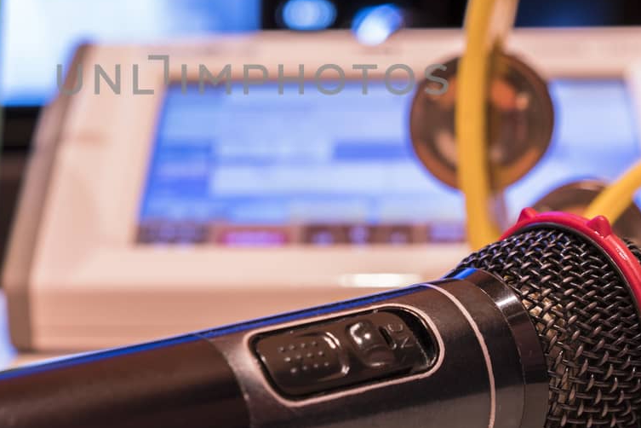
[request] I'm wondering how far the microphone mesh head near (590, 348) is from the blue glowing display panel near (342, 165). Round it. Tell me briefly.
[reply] Somewhere around 23 cm.
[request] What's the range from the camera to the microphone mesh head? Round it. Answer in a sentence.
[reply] It's 49 cm away.
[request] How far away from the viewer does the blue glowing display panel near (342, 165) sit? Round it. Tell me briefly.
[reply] Depth: 71 cm.
